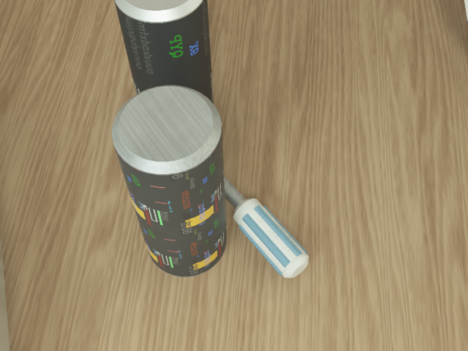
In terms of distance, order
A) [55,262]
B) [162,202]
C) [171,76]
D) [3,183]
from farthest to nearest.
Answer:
[3,183], [55,262], [171,76], [162,202]

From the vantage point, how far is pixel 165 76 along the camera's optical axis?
36.3cm

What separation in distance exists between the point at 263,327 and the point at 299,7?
28.3 centimetres

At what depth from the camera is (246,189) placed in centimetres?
41.9

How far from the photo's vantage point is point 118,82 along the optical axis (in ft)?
1.55

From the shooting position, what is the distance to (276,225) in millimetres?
380

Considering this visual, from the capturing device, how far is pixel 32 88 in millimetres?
469

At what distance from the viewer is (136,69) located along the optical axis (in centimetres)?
36.9

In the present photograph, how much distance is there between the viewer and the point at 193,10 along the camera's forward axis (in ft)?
1.08

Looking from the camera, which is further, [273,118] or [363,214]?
[273,118]

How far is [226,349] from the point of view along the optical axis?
0.36 m

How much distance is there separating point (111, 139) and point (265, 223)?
0.14 meters

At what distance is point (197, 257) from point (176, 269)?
0.069ft

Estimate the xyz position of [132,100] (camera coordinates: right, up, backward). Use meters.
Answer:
(-0.050, 0.037, -0.291)

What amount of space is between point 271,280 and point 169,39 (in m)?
0.16

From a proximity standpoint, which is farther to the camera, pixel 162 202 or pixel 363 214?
pixel 363 214

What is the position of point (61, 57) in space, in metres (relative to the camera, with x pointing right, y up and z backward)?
(-0.141, 0.097, -0.486)

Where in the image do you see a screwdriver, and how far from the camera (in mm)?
(267, 233), 378 mm
